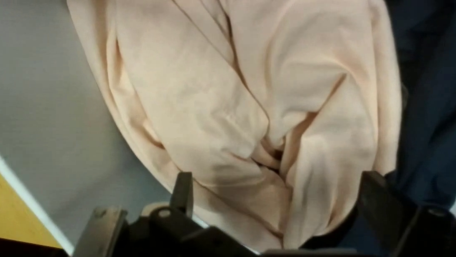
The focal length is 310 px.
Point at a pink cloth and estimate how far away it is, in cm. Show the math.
Pixel: (215, 105)
Endpoints: (117, 125), (400, 125)
Size in the image = 400 - 117 = 283 px
Physical size ≈ 17.5 cm
Depth = focal length × physical size / size in the image = 310 × 17.5 / 283 = 19.2 cm
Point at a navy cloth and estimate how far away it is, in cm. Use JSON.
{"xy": [440, 125], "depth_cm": 17.8}
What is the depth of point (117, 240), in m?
0.096
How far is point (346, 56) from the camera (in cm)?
16.1
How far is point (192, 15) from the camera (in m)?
0.167
